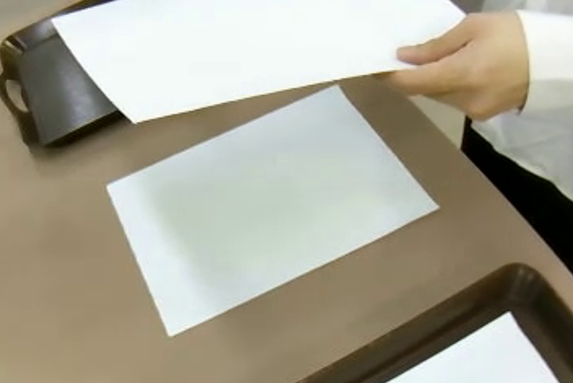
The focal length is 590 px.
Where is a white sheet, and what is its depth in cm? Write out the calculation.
Location: (261, 204)
Edge pixels: (137, 261), (386, 148)
Size in pixels = sqrt((386 - 137)^2 + (261 - 148)^2) = 273 px
Physical size: about 29.1 cm
Depth = focal length * physical size / size in pixels = 590 * 29.1 / 273 = 62.9 cm
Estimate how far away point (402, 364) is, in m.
0.485
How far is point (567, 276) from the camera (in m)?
0.506
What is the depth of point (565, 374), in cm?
45.5
